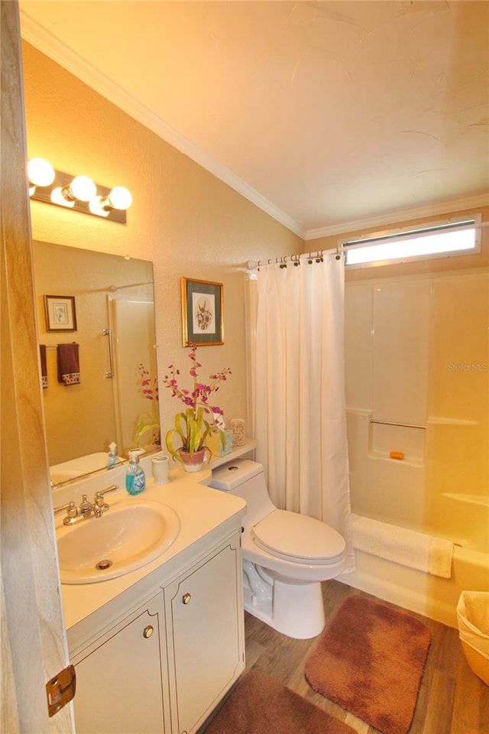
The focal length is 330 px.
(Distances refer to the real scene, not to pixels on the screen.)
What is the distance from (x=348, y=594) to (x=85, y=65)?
2812 millimetres

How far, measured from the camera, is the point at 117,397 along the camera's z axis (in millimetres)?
1419

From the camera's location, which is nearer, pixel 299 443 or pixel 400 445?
pixel 299 443

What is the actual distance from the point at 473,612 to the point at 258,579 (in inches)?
40.9

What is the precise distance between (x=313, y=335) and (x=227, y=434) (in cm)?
76

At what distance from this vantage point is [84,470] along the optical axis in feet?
4.26

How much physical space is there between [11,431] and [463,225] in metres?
2.78

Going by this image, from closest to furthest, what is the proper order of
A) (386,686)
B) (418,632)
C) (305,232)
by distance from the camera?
(386,686), (418,632), (305,232)

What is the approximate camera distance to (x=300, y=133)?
5.06 feet

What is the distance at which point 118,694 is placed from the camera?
896 millimetres

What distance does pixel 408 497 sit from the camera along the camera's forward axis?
7.71ft

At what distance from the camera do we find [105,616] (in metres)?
0.84

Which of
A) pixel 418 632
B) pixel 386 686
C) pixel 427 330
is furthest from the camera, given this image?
pixel 427 330

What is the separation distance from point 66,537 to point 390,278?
8.13ft

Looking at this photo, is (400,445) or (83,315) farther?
(400,445)

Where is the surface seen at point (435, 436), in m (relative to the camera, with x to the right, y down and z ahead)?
(1.34, 0.49, 2.31)

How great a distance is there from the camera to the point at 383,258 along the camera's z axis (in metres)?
2.52

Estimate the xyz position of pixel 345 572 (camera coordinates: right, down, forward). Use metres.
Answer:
(0.61, 1.24, 1.98)

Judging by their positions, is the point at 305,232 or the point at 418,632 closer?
the point at 418,632

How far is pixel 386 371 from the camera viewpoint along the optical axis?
2.47 m

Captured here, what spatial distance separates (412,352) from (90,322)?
2.12m

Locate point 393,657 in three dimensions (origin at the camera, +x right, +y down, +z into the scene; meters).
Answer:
(0.69, 1.36, 1.53)

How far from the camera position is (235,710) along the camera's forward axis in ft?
4.31
